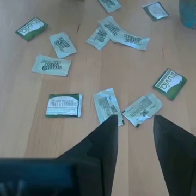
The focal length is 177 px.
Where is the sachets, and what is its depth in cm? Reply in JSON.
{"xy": [107, 104], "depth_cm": 27.4}
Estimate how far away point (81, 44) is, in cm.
33.1
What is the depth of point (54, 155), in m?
0.239
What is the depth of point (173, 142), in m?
0.076
